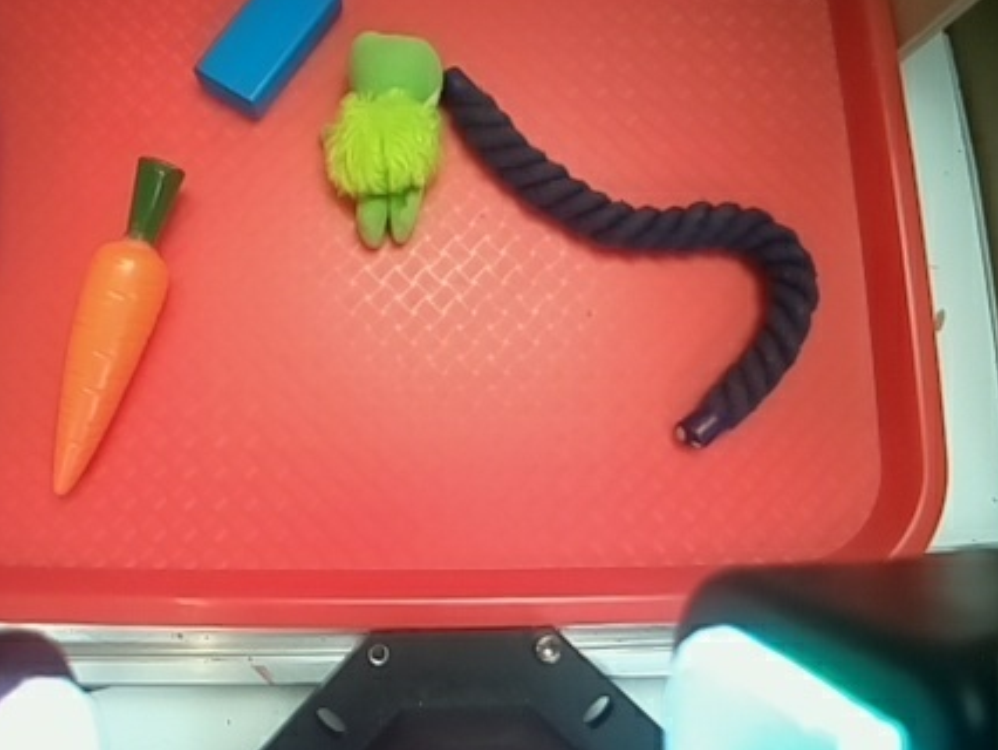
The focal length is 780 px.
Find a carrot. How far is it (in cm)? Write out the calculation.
Position in the image: (111, 333)
Edges: (56, 495), (167, 161)
Apparent size = √((167 − 56)² + (495 − 161)²) = 352 px
Physical size ≈ 13.6 cm
Depth = focal length × physical size / apparent size = 780 × 13.6 / 352 = 30.1 cm
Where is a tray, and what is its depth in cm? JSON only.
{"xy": [383, 563], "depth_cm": 29.9}
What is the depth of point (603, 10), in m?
0.33
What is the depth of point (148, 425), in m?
0.30
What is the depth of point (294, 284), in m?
0.31
